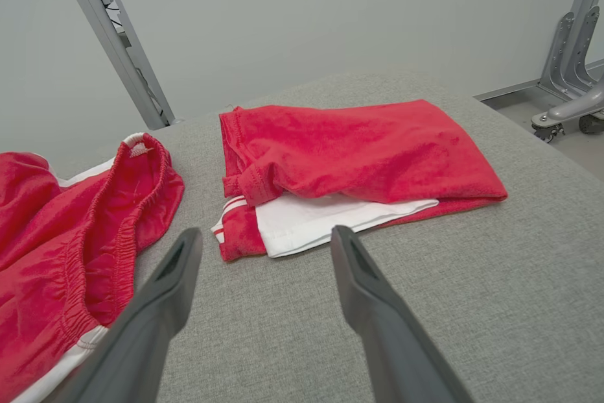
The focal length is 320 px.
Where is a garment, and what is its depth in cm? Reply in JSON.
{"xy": [384, 154], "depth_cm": 24.0}
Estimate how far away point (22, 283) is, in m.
0.21
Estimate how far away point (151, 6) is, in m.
0.59
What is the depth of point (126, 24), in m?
0.60
